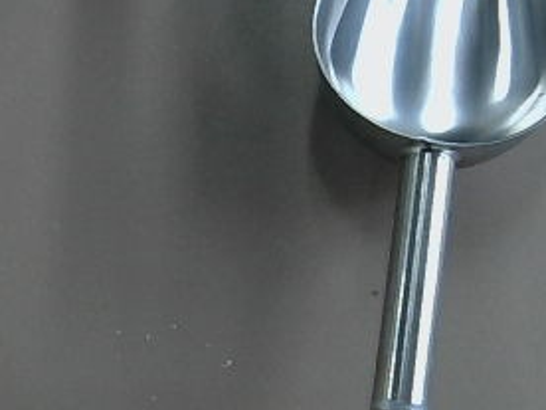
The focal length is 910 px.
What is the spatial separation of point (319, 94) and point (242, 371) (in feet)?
0.386

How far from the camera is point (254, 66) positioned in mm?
385

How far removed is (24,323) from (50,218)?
0.044m

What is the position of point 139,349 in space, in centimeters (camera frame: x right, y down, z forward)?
(-5.3, 5.7, 35.6)

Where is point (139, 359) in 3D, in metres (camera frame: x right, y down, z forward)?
(-0.053, 0.061, 0.356)

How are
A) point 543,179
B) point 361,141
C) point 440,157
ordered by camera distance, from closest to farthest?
point 440,157 < point 361,141 < point 543,179

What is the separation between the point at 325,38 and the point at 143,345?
5.39 inches

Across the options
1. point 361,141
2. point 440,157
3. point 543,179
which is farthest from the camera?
point 543,179

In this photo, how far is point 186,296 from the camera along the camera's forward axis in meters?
0.362

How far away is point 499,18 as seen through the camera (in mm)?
367

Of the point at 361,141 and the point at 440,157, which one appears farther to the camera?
the point at 361,141

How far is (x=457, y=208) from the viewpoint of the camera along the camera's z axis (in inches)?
14.72

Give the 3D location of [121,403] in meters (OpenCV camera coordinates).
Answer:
(-0.059, 0.077, 0.352)

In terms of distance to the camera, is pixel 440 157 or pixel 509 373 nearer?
pixel 440 157

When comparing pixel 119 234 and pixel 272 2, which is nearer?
pixel 119 234

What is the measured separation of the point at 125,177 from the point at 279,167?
6.3cm

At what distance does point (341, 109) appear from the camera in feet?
1.129

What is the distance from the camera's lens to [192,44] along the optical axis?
386 millimetres

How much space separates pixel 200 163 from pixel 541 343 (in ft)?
0.492

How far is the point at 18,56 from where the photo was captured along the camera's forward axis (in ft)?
1.253

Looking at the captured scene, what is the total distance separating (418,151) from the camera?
1.086 feet

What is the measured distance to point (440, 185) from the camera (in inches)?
12.87

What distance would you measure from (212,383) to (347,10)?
0.500 feet
